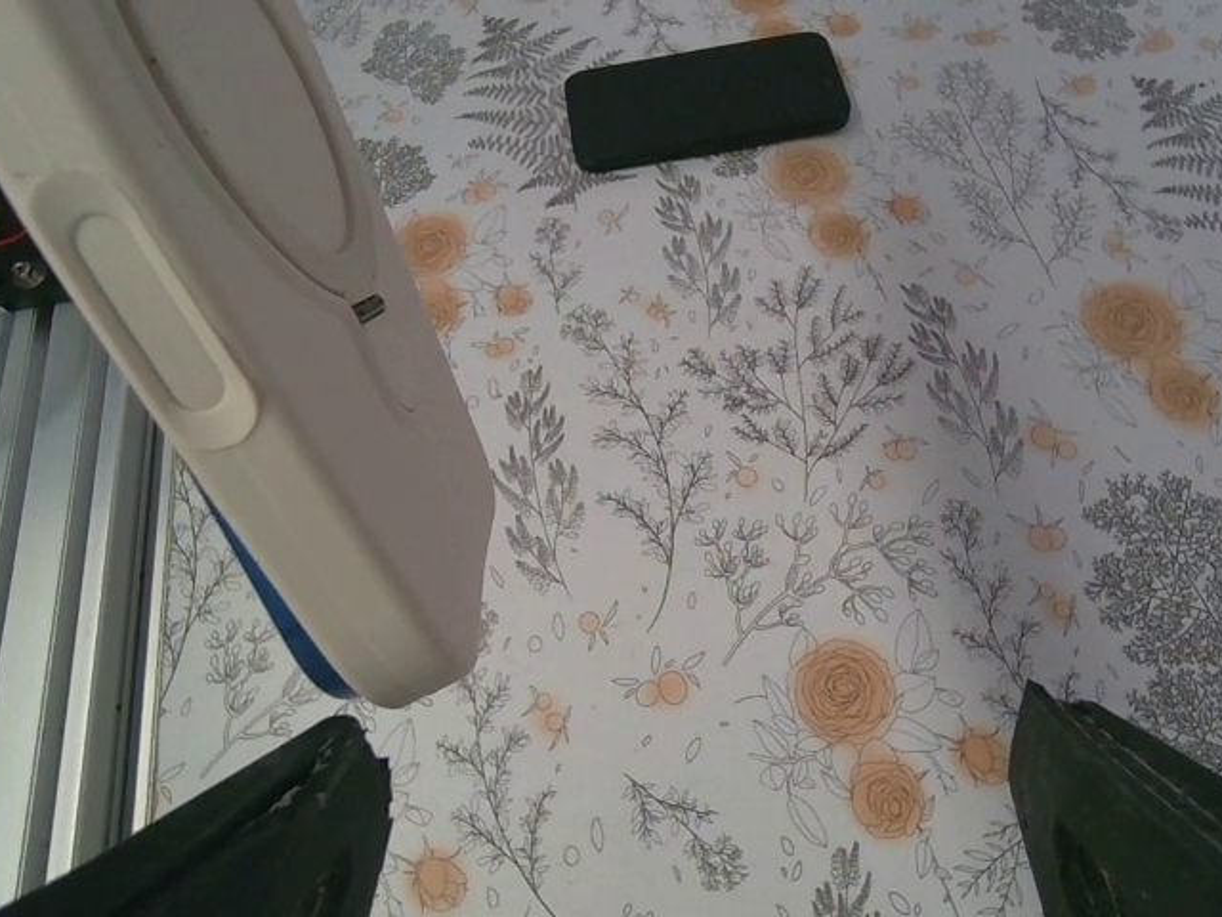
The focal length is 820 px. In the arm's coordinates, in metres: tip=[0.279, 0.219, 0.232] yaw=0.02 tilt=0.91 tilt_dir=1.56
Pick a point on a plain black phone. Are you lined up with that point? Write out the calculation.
Plain black phone: pixel (737, 96)
Going straight down, the gripper lands at: (705, 837)
Offset right in the image ≈ 0.016 m
Offset up in the image ≈ 0.360 m
Image right, in the arm's axes = (cos(yaw), sin(yaw)) = (cos(0.02), sin(0.02)) = (1.000, 0.020)
Image up, in the arm's axes = (-sin(yaw), cos(yaw)) = (-0.020, 1.000)
Move = offset right × image right + offset up × image up = 0.016 × (1.000, 0.020) + 0.360 × (-0.020, 1.000) = (0.009, 0.360) m
Target = tip + move = (0.279, 0.219) + (0.009, 0.360) = (0.288, 0.579) m
Distance to move = √(0.009² + 0.360²) = 0.360 m
Lined up (within 0.02 m)? 0.360 ≥ 0.02, so no
